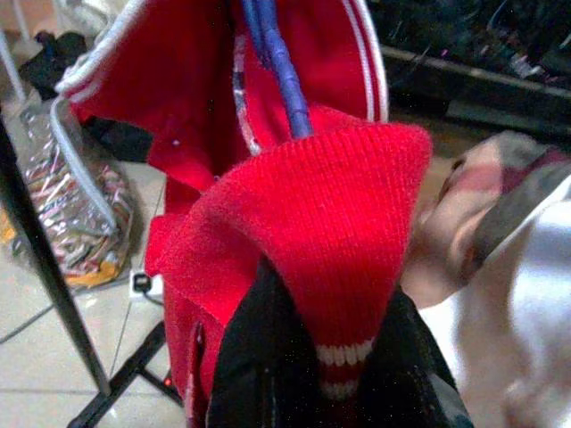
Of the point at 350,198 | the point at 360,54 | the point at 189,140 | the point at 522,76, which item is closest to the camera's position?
the point at 350,198

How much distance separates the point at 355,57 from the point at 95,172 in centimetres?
88.1

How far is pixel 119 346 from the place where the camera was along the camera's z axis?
86.3cm

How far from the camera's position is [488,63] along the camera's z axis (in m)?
0.673

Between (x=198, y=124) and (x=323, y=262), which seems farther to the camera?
(x=198, y=124)

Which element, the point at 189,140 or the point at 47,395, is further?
the point at 47,395

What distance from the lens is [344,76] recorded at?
12.7cm

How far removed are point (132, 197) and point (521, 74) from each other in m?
0.956

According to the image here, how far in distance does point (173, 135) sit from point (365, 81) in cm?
9.4

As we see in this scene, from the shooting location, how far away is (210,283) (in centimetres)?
10.5

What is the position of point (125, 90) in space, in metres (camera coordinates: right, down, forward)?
(-0.061, -0.047, 0.140)

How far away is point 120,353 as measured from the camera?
85.5cm

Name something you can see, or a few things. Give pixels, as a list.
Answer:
- blue hanger (281,75)

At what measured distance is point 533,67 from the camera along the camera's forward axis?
2.215 feet

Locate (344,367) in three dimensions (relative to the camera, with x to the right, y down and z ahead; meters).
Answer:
(0.010, 0.027, 0.062)

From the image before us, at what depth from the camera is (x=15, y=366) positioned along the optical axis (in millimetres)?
794

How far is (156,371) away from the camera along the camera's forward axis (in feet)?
2.786

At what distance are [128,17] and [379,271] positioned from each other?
112mm
